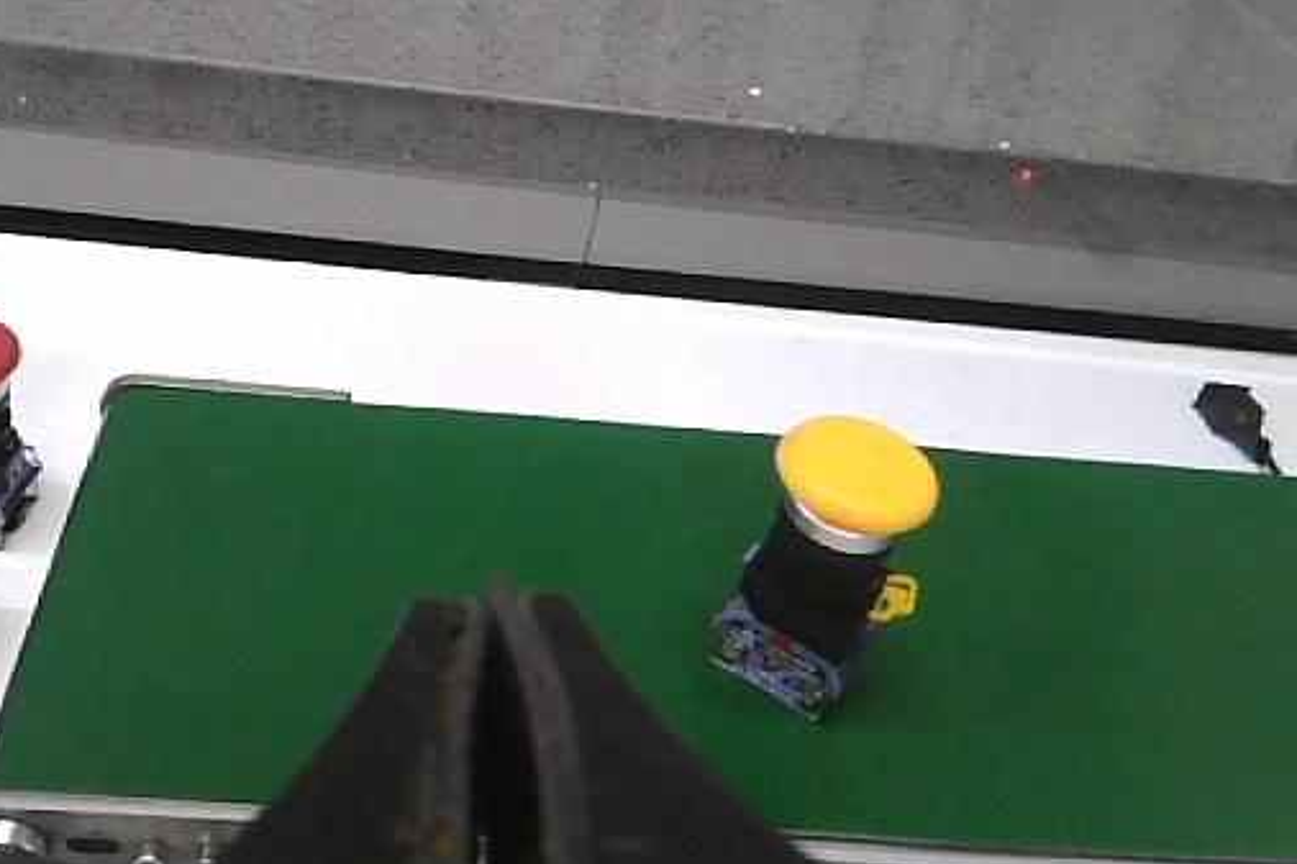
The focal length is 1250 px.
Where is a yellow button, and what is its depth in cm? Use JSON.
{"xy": [862, 478], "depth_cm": 30.3}
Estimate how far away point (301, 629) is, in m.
0.340
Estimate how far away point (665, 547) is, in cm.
37.8
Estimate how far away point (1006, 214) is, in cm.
57.7
